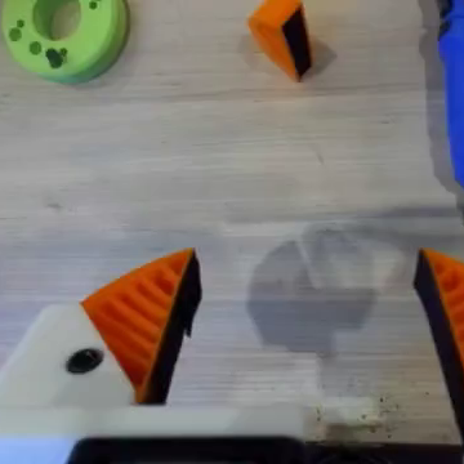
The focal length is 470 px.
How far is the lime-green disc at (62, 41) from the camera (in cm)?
34.1
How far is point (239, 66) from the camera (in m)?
0.346
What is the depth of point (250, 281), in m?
0.343
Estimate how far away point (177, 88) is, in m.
0.350
